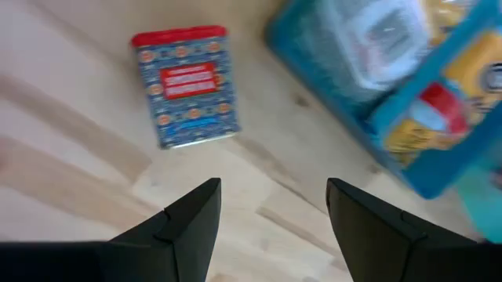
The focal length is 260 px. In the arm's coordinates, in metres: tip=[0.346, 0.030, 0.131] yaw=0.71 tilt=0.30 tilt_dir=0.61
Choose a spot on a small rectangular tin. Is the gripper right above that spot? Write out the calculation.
Small rectangular tin: at (184, 87)
Going straight down, the gripper lands at: (228, 123)
Error right in the image ≈ -0.030 m
Error up in the image ≈ 0.030 m
Image right, in the arm's axes = (cos(yaw), sin(yaw)) = (cos(0.71), sin(0.71)) = (0.758, 0.652)
Image up, in the arm's axes = (-sin(yaw), cos(yaw)) = (-0.652, 0.758)
Move = error right * image right + error up * image up = -0.030 * (0.758, 0.652) + 0.030 * (-0.652, 0.758) = (-0.042, 0.003) m
New position = tip + move = (0.346, 0.030) + (-0.042, 0.003) = (0.304, 0.033) m
Distance to move = sqrt((-0.042)^2 + 0.003^2) = 0.042 m
Lined up (within 0.02 m)? 0.042 >= 0.02, so no
